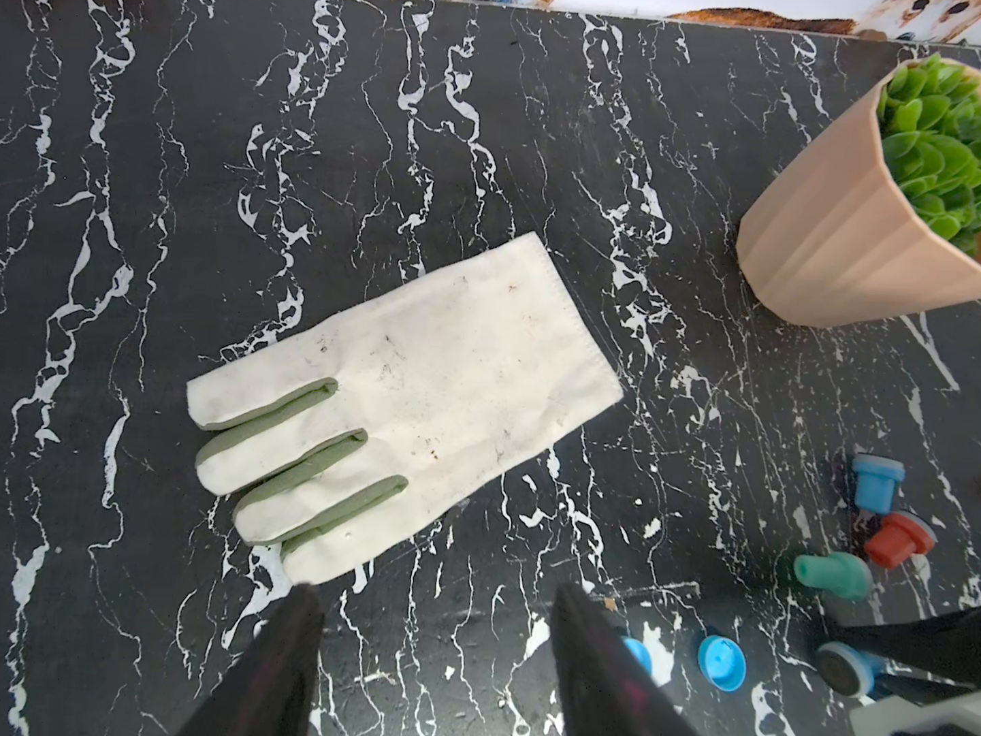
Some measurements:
**Question:** Please check if the glove's width goes beyond 20 cm.
**Answer:** No

**Question:** Tell me the distance between the camera and the glove. A rough figure will do. Reply in plain English.
**Answer:** The camera is 29 cm from the glove.

